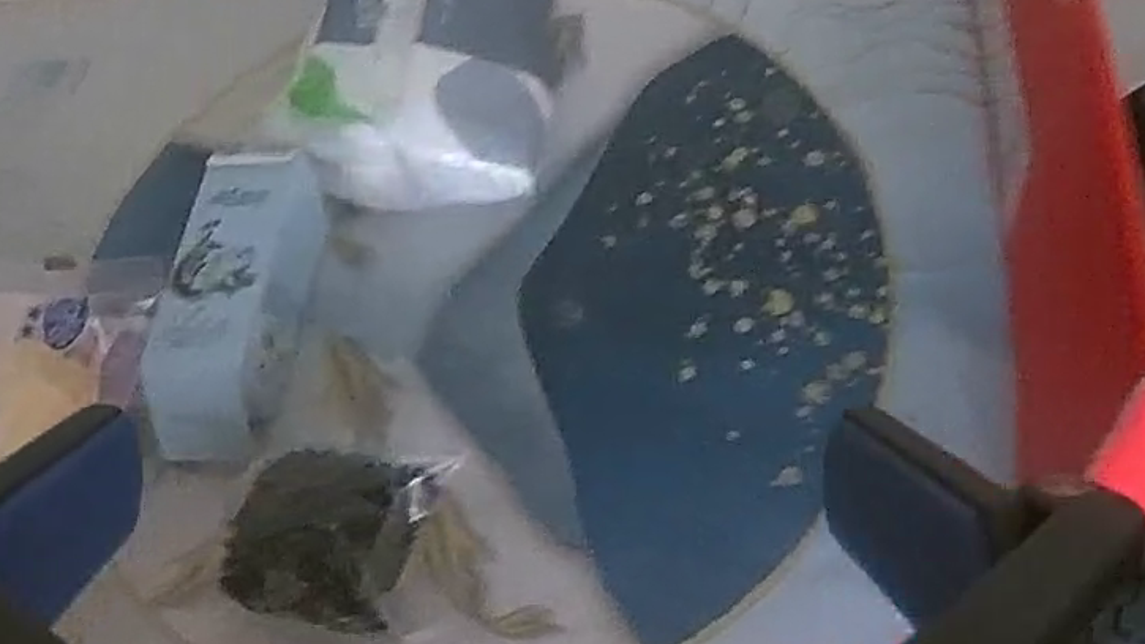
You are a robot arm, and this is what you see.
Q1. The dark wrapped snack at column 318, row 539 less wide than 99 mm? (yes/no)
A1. Yes.

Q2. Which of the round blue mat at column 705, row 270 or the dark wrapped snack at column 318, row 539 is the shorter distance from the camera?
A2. The dark wrapped snack.

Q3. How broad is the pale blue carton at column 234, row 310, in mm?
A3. Approximately 40 mm.

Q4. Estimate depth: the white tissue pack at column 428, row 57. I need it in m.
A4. Approximately 0.333 m.

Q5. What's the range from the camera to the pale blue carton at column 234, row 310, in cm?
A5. Approximately 30.4 cm.

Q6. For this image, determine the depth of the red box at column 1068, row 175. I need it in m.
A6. Approximately 0.221 m.

